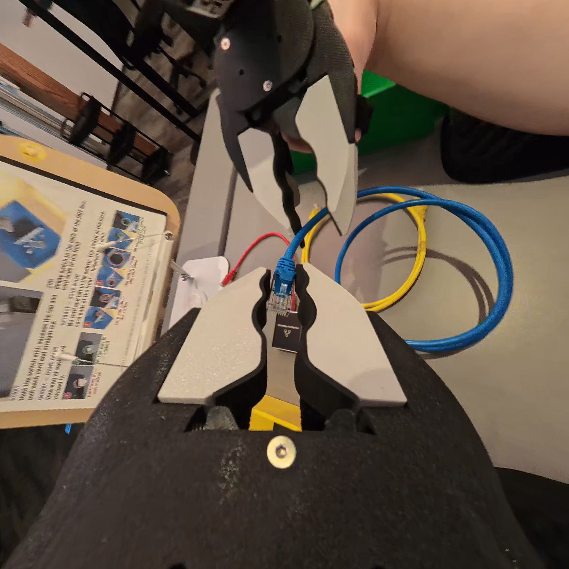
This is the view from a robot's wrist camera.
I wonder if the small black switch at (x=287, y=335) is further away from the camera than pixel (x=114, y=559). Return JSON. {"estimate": true}
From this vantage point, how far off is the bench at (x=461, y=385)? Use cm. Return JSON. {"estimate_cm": 24.5}
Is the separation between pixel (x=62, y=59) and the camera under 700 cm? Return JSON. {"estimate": true}
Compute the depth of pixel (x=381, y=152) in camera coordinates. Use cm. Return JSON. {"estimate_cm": 35.5}
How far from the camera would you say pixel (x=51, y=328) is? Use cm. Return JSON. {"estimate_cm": 29.6}
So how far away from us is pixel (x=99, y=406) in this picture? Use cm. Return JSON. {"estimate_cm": 6.1}
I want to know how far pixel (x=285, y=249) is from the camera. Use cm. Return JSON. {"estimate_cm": 41.6}
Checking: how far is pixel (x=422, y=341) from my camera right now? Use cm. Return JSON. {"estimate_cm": 24.0}
